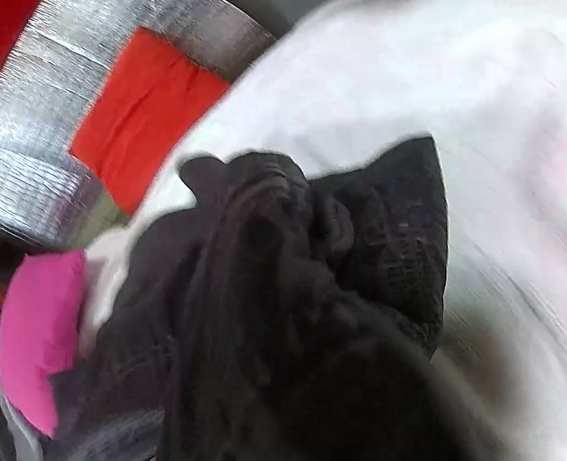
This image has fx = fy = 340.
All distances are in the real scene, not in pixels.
Q: Straight-line distance, pixel (244, 112) to pixel (523, 244)?
A: That's roughly 16.1 inches.
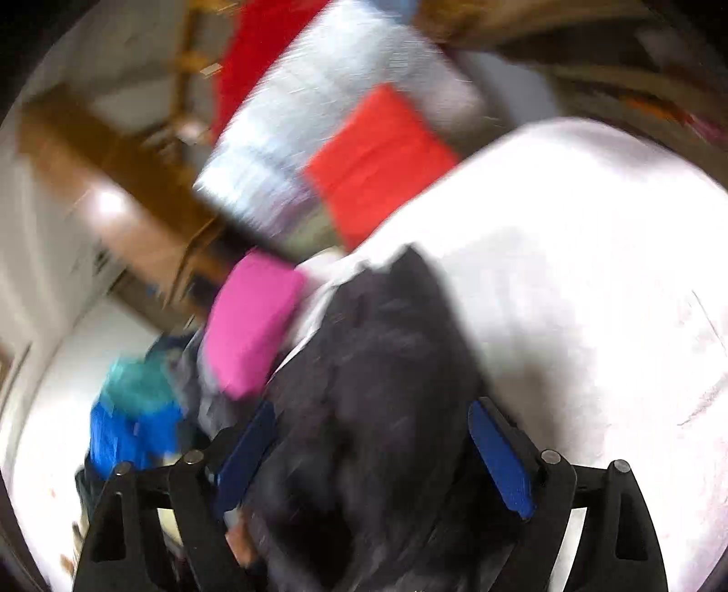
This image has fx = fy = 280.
Q: Straight-line distance, pixel (571, 197) to pixel (441, 95)?
A: That's roughly 24.8 inches.
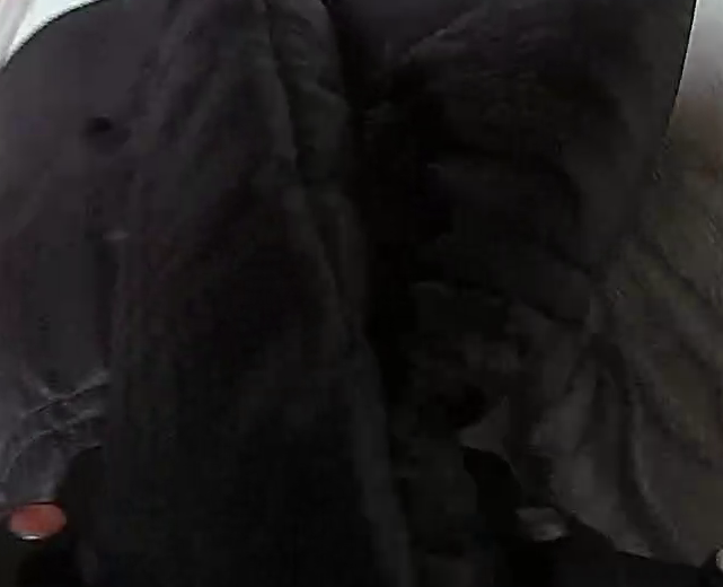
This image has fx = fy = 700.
Q: Straight-line distance, pixel (574, 206) to pixel (465, 220)?
A: That's roughly 0.7 inches.
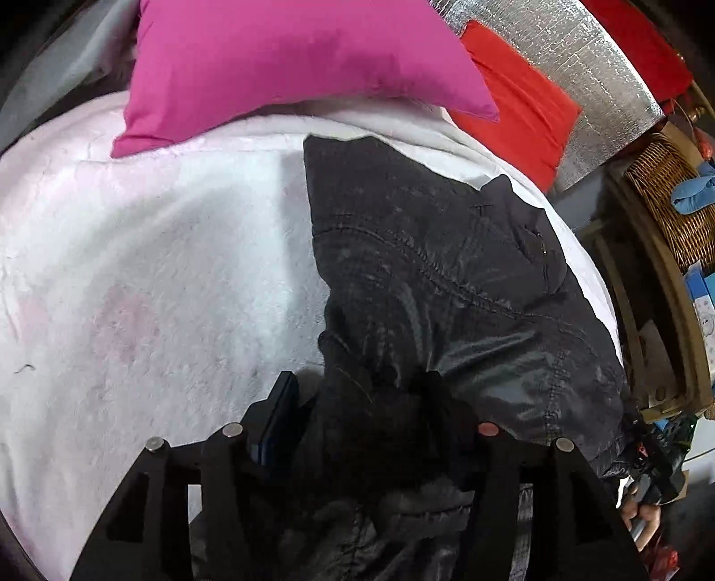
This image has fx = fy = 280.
Q: Straight-line distance, pixel (515, 241) to pixel (342, 390)?
A: That's roughly 10.4 inches.
